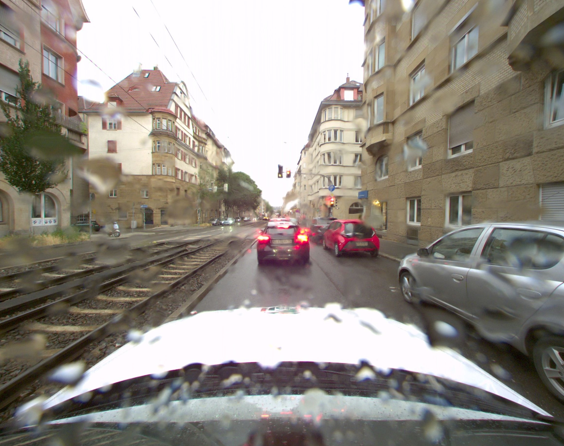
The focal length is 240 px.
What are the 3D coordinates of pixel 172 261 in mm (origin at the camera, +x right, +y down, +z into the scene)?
(-4000, 1384, 8526)

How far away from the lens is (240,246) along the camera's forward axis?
13.1 m

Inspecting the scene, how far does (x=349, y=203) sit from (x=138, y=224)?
30.9m

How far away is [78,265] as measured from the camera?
7.90m

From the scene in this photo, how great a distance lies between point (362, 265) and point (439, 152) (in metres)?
5.87

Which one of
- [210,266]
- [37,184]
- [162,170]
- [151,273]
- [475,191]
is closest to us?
[151,273]

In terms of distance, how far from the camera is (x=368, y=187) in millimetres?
17936

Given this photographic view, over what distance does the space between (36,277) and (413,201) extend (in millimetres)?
15438

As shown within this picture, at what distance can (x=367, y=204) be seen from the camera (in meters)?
18.3

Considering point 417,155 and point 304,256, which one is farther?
point 417,155

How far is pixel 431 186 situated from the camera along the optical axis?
1063 centimetres

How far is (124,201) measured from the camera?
3396 cm

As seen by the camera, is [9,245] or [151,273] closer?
[151,273]

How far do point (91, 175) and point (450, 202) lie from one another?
139ft

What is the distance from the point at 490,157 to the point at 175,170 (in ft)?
124

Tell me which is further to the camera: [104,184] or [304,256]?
[104,184]

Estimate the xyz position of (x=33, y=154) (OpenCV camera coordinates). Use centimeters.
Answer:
(-1195, -324, 1102)

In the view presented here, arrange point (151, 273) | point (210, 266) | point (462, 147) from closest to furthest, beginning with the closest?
1. point (151, 273)
2. point (210, 266)
3. point (462, 147)

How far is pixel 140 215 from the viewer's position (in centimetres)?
3413

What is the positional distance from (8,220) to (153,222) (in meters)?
20.2

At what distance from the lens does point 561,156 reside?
5.80 m

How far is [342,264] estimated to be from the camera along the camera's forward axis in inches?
342

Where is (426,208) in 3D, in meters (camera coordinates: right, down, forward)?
(6.58, -0.68, 10.94)
